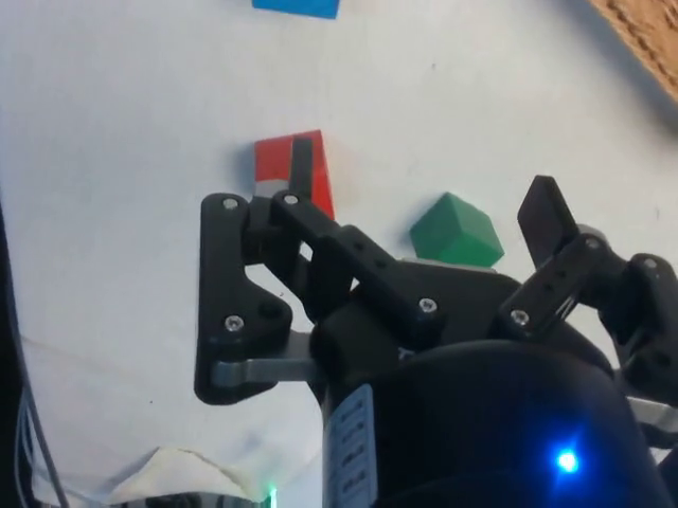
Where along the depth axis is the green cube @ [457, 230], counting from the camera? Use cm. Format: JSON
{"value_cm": 50.3}
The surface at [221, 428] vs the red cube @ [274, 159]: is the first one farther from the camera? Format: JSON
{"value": true}
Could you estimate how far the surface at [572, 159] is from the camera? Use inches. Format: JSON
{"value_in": 20.4}
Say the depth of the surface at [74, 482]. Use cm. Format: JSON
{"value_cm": 80.1}
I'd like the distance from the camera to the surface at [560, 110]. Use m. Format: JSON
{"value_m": 0.486}
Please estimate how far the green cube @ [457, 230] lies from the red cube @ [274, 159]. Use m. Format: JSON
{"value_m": 0.152}
